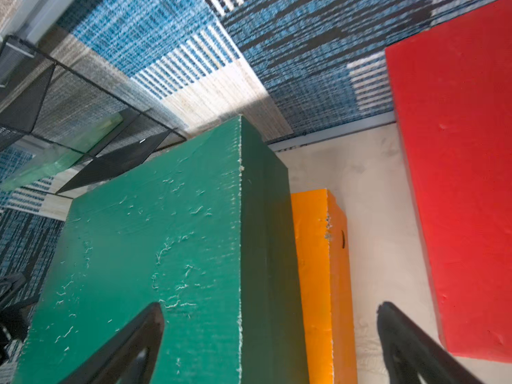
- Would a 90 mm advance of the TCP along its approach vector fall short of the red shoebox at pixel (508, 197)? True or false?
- True.
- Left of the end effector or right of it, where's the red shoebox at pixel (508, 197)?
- Right.
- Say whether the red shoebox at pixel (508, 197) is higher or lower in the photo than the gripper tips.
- Higher.
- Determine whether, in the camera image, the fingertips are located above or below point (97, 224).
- Below.
